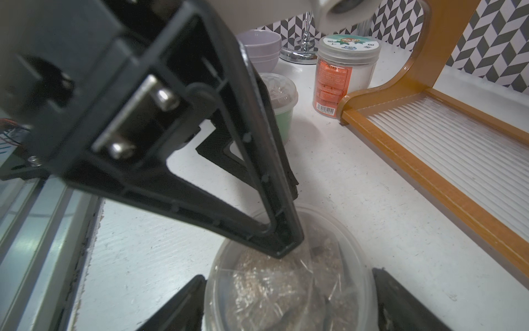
the green-filled cup at (281, 109) forward offset from the gripper tips along the approach axis = 145 millimetres
gripper line to the green-filled cup at (281, 109), vertical (wrist cam) = up 55 millimetres
